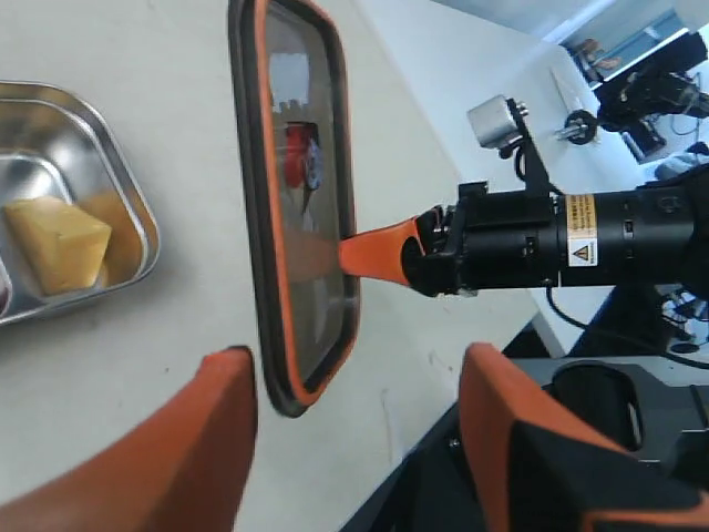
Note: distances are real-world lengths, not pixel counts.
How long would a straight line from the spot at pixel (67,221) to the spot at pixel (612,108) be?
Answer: approximately 106.2cm
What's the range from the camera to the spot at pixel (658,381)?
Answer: approximately 44.0cm
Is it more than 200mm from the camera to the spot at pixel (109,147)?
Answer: yep
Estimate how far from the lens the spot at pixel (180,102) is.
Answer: approximately 55.0cm
